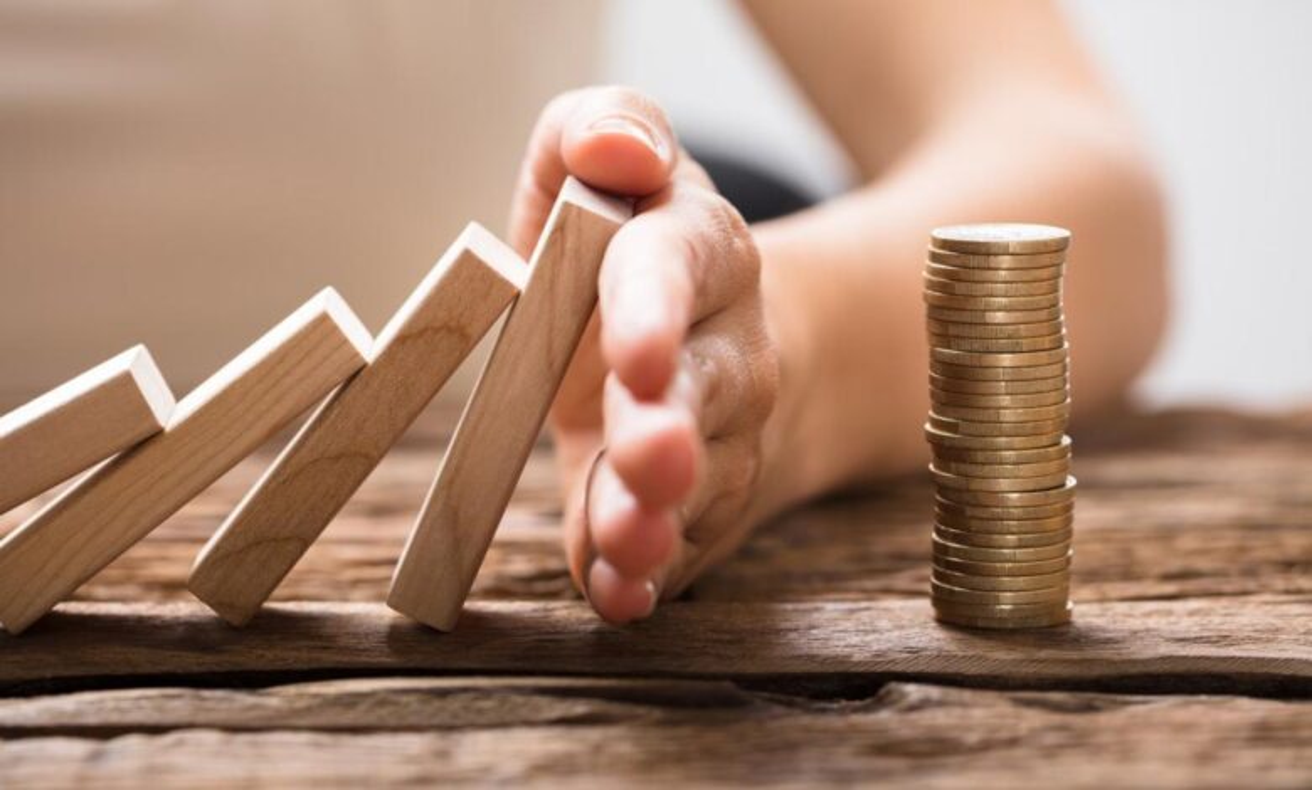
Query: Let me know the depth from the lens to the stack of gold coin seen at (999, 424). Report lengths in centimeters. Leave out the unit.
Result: 40.5
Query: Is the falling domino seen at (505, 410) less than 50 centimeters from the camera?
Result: Yes.
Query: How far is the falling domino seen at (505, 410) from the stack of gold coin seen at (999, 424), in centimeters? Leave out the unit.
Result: 8.3
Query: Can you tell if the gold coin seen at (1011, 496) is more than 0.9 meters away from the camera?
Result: No.
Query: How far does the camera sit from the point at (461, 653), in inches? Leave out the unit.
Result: 15.7
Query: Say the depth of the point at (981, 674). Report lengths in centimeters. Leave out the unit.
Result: 39.2
